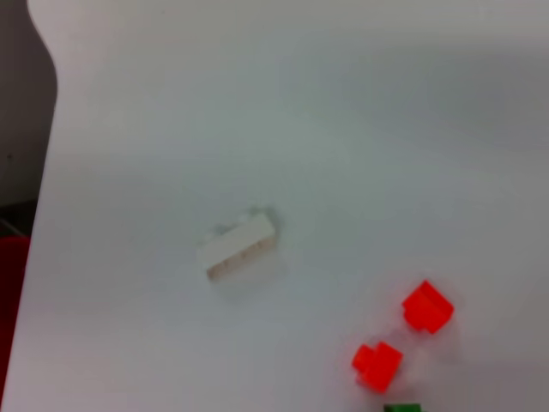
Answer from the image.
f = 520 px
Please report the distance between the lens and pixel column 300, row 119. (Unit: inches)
Pixel column 300, row 119 sits about 9.3 inches away.
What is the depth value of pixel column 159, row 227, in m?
0.219 meters or so.
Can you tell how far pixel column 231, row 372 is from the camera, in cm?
Maybe 19.9 centimeters.
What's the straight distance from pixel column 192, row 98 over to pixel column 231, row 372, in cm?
Straight line: 12.3 centimeters.
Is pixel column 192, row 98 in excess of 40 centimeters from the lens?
no
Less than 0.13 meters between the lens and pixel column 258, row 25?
no
